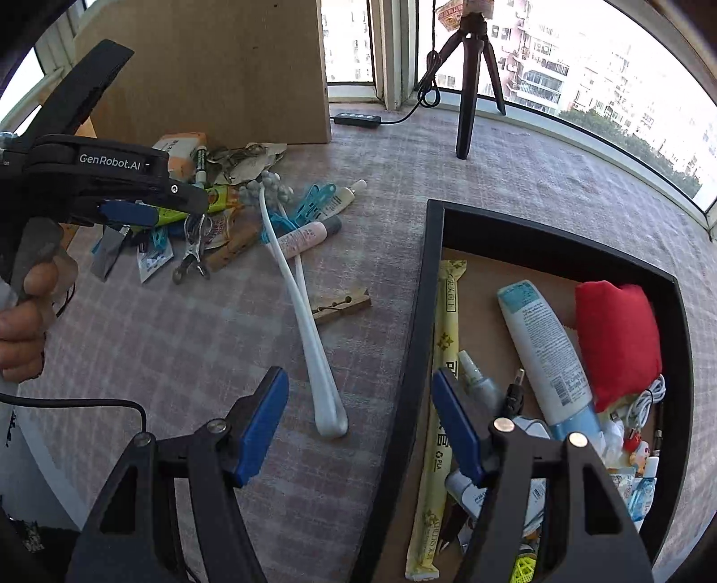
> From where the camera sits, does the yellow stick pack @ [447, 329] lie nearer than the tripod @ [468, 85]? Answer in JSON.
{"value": true}
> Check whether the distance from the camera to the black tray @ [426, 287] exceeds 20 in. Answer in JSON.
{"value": false}
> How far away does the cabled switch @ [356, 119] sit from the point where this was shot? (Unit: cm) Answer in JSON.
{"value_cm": 31.8}
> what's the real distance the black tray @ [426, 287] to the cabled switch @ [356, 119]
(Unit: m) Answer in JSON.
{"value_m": 0.285}
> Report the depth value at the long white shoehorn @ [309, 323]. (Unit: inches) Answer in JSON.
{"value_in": 7.5}
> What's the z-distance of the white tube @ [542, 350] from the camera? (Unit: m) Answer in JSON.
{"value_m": 0.160}
